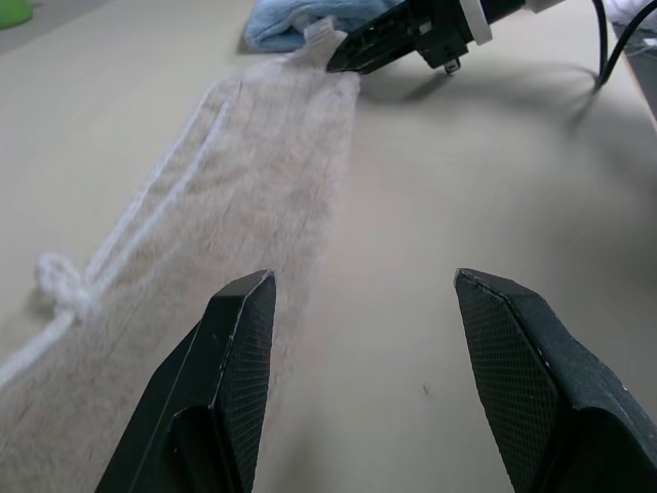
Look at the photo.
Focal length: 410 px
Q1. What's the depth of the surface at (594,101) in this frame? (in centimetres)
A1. About 27.5 cm.

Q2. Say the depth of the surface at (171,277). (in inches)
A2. About 7.2 in.

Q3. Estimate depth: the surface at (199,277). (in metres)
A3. About 0.182 m.

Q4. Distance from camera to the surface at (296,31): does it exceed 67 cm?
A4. No.

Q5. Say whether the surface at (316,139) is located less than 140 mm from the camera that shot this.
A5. No.

